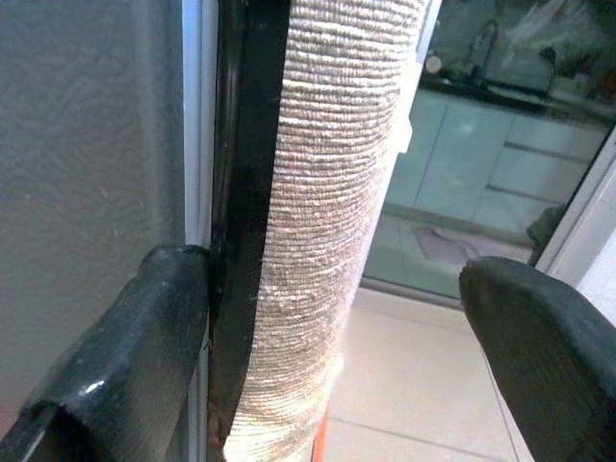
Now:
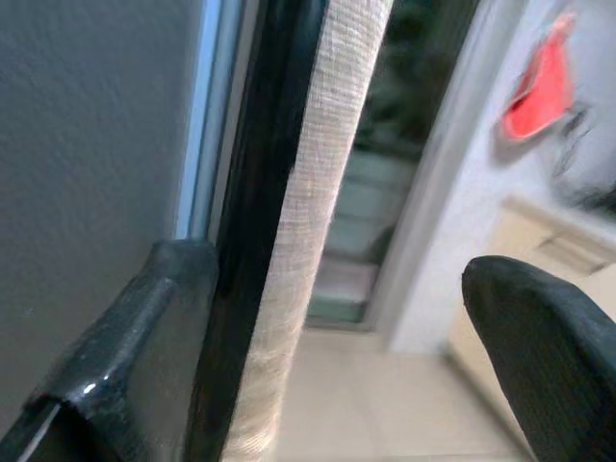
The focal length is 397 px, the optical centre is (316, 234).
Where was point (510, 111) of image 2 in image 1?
out of view
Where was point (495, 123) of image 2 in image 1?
out of view
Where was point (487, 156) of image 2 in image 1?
out of view
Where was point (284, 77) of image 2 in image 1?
moved
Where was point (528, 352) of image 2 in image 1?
on the gripper
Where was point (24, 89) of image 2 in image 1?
out of view
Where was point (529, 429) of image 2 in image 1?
on the gripper
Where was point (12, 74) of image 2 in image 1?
out of view
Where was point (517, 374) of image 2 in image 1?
on the gripper
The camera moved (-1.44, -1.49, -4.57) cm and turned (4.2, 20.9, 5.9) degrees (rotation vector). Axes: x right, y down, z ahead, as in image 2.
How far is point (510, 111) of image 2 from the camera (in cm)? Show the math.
Same point in image 1: out of view, so can't triangulate
Depth: about 104.0 cm
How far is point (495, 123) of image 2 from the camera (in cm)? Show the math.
Same point in image 1: out of view, so can't triangulate
Depth: about 104.6 cm
